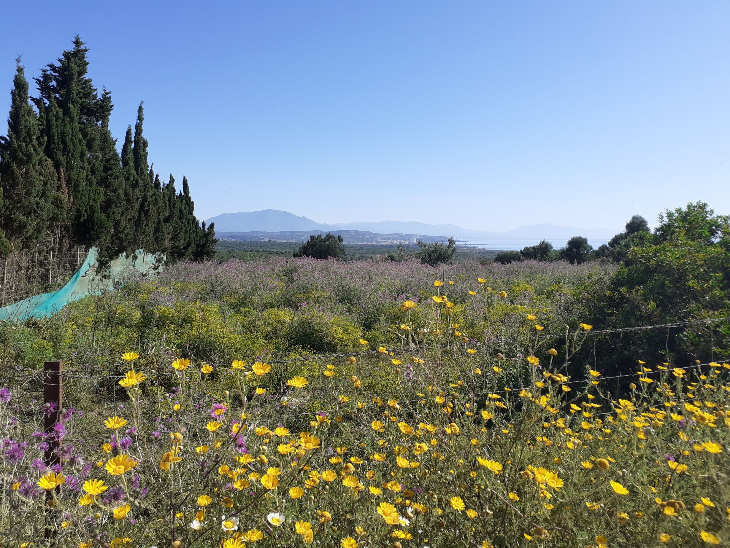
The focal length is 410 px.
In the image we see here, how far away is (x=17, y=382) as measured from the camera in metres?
3.35

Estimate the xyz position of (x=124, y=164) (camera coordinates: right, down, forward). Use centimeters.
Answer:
(-987, -449, 1666)

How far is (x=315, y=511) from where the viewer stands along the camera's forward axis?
1.60m

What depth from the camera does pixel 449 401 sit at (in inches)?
91.2

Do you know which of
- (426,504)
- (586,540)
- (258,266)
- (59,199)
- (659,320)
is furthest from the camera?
(258,266)

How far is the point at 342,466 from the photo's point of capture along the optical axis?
64.1 inches

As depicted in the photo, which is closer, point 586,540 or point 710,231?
point 586,540

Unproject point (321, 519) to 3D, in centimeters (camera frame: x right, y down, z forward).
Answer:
(-15, 84, 138)

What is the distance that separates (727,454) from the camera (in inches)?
71.0

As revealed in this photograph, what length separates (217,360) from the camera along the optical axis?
5465 millimetres

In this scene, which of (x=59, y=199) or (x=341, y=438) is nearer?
(x=341, y=438)

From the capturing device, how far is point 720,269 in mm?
5238

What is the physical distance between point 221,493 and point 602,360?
489cm

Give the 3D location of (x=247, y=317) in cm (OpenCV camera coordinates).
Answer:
(-214, 80, 741)

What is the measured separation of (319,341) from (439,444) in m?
5.06

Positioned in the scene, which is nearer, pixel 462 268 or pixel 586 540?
pixel 586 540

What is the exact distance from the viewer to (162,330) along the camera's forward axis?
251 inches

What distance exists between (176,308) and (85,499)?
625 centimetres

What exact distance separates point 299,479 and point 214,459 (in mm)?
376

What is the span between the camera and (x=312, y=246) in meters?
25.7

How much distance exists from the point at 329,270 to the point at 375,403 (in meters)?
9.55

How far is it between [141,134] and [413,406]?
1867cm

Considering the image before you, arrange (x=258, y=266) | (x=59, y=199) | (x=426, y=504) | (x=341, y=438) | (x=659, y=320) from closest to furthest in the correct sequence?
(x=426, y=504) < (x=341, y=438) < (x=659, y=320) < (x=59, y=199) < (x=258, y=266)
